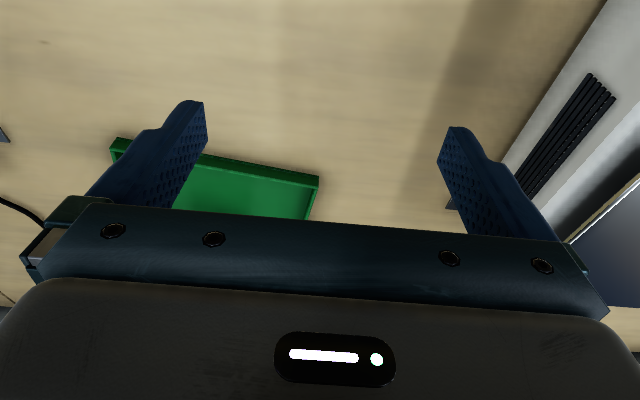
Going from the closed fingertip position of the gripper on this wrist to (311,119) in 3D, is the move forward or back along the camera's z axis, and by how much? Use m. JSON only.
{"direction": "forward", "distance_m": 0.145}

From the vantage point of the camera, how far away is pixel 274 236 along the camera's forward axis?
74 mm

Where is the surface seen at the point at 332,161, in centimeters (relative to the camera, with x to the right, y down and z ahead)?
(1.3, -3.9, 34.3)

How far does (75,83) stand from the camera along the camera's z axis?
28.8 centimetres

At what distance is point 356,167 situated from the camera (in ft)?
1.141

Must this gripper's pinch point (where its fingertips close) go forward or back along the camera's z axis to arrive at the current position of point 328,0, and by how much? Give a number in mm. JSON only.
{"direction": "forward", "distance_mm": 72}

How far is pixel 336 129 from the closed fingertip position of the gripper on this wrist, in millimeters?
157

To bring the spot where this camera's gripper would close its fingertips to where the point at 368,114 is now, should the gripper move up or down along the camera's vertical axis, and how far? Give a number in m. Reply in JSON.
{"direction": "up", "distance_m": 0.044}

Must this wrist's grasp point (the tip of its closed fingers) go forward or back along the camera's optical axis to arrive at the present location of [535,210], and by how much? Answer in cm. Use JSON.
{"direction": "back", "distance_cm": 4.9}

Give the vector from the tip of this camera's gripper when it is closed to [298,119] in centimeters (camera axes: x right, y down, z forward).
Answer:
(-2.2, -4.1, 14.6)

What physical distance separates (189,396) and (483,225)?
0.105m

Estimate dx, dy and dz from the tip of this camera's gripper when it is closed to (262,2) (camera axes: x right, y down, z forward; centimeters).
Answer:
(-4.2, -10.5, 7.5)

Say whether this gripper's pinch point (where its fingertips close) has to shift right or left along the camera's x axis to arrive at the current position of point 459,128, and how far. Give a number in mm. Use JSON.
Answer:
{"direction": "right", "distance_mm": 60}

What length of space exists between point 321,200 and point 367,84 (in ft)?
0.488

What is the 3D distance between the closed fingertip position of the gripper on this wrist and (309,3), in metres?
0.128

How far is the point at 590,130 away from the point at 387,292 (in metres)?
0.238

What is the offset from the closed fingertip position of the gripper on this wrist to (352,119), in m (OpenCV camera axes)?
(0.026, -0.040, 0.144)

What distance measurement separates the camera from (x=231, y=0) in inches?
9.27

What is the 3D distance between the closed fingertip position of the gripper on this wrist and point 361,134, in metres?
0.162

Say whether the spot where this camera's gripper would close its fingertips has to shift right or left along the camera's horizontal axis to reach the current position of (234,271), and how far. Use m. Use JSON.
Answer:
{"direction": "left", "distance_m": 0.019}
